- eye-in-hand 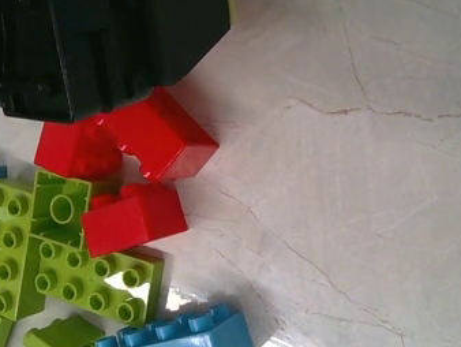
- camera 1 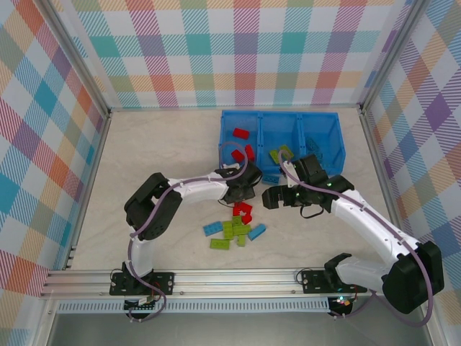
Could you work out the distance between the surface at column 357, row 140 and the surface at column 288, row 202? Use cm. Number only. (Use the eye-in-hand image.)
3.8
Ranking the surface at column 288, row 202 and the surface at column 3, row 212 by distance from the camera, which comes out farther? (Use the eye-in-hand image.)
surface at column 3, row 212
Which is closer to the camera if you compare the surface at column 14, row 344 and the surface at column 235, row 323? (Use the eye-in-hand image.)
surface at column 235, row 323
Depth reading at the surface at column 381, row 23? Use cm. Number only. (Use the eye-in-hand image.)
20.6
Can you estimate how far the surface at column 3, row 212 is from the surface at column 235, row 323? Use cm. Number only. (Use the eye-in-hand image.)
12.6
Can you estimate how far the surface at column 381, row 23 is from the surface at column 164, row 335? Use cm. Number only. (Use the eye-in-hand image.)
15.0
